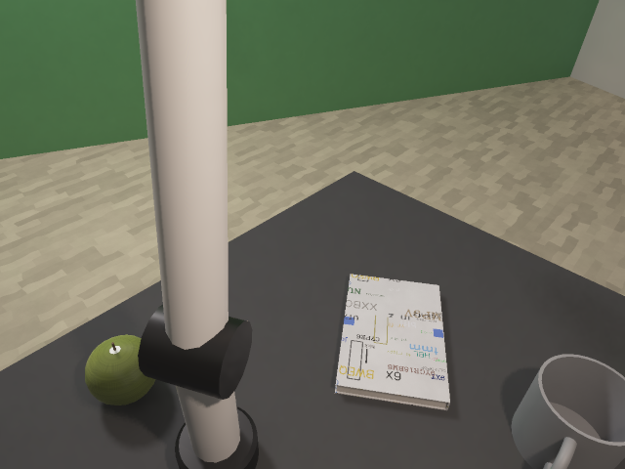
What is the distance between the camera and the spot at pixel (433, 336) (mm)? About 529 millimetres from the camera.
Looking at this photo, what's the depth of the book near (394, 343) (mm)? I'd say 519 millimetres.
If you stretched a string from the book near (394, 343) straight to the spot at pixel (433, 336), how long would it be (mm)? Best guess: 49 millimetres.
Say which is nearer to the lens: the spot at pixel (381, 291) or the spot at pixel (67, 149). The spot at pixel (381, 291) sits closer.
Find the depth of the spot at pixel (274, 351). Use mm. The spot at pixel (274, 351) sits about 524 millimetres away.
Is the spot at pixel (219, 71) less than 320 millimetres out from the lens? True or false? true
